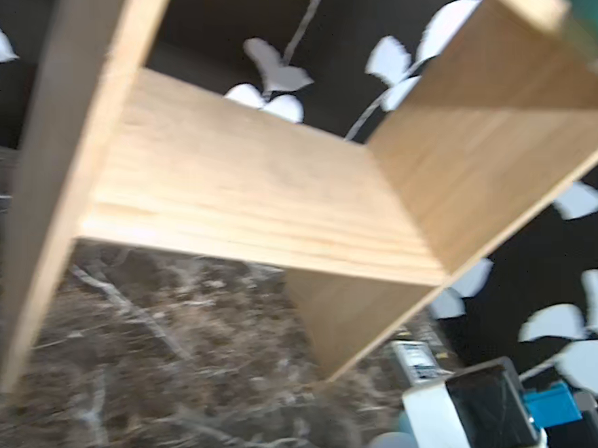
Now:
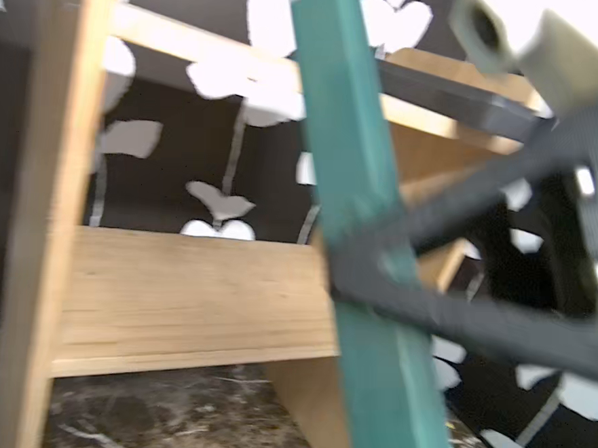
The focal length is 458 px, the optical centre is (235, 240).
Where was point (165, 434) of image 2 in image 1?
[173, 300]
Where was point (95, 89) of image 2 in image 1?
out of view
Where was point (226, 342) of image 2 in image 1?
[266, 239]
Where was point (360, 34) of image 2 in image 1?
moved
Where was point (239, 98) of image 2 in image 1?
out of view
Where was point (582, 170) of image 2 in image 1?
out of view
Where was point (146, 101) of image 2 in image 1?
out of view
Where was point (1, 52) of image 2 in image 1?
out of view
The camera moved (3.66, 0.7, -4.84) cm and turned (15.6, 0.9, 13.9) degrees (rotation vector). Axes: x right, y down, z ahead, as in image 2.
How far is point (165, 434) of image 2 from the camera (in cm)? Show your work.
Match in image 1: (173, 300)
Lens distortion: small, but non-square pixels can throw off triangulation
Estimated depth ≈ 55.9 cm
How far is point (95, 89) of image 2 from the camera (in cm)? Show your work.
Match in image 1: out of view, so can't triangulate
Estimated depth ≈ 24.1 cm
